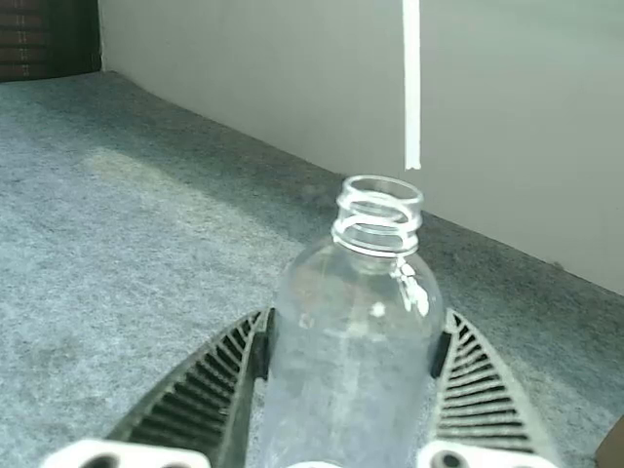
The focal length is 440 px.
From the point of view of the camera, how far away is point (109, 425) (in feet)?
0.739

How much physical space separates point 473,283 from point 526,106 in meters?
0.172

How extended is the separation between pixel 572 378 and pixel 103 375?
1.020 feet

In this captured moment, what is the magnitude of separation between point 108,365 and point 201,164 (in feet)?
0.955

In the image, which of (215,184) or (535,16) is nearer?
(535,16)

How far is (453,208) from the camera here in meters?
0.485

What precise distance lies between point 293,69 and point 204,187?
18.6 cm

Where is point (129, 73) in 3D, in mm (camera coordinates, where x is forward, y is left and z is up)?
(689, 304, 251)

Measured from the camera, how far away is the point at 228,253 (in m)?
0.367

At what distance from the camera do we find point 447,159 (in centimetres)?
46.9

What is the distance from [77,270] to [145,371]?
0.357 feet

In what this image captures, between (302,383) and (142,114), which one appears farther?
(142,114)

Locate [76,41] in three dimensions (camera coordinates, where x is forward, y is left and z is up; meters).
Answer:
(0.669, 0.376, 0.294)

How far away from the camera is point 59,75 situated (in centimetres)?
67.2

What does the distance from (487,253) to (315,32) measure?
30.4cm

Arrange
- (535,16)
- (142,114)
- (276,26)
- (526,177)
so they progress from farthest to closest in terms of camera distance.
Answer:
(142,114)
(276,26)
(526,177)
(535,16)

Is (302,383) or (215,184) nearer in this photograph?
(302,383)

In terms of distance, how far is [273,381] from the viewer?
0.122 meters

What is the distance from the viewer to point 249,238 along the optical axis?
1.282ft

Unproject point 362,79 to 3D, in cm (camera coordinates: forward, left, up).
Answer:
(48.5, -4.2, 17.1)

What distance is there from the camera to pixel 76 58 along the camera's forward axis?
68.0 centimetres

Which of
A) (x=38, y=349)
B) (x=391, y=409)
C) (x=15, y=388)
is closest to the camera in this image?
(x=391, y=409)

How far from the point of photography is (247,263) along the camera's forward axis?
35.9cm
